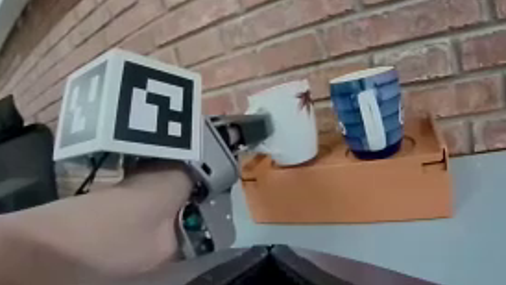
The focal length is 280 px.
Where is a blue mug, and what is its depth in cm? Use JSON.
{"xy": [364, 100], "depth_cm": 25.9}
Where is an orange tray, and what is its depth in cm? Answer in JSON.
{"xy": [410, 185], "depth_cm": 25.7}
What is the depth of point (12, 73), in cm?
108.8
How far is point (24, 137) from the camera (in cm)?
90.5
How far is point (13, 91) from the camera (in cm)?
112.8
